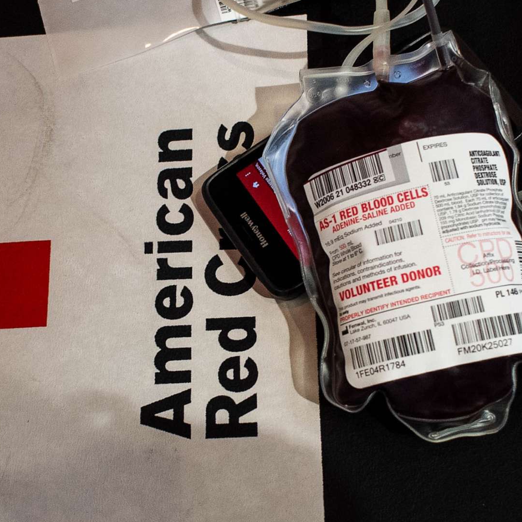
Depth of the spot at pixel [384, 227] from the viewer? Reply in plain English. About 0.461 m from the camera.
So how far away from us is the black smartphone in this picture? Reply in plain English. The black smartphone sits about 0.521 m away.
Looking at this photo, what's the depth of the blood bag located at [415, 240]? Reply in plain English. About 0.457 m.
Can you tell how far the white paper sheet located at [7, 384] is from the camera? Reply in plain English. Its depth is about 0.529 m.
